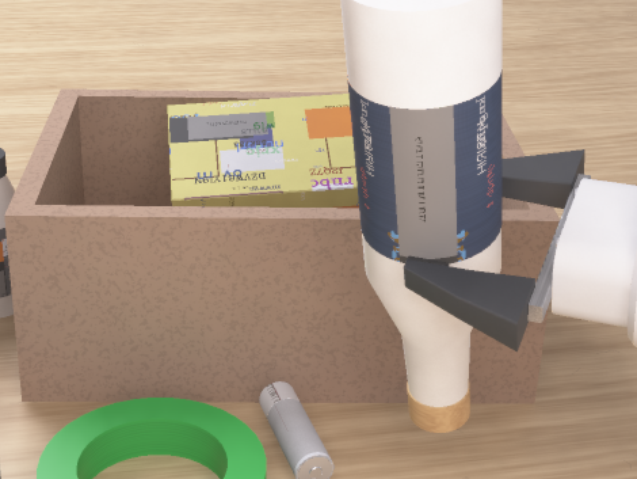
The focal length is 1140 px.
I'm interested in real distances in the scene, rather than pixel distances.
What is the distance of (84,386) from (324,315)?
14.5 cm

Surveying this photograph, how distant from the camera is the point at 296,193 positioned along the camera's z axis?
68.9 cm

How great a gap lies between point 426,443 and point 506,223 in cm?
13.0

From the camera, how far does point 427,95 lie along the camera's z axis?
420 millimetres

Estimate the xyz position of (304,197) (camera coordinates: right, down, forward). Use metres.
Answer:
(-0.009, -0.026, 0.693)

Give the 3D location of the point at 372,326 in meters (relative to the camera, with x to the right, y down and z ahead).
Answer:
(0.030, 0.049, 0.649)

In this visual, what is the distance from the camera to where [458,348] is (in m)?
0.52

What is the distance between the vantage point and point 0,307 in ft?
2.42

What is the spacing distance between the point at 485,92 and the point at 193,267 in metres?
0.25

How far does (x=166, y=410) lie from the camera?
0.62m

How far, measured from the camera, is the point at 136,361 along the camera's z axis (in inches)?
25.66

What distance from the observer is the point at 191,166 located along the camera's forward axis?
69.9 centimetres

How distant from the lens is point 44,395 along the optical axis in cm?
65.9
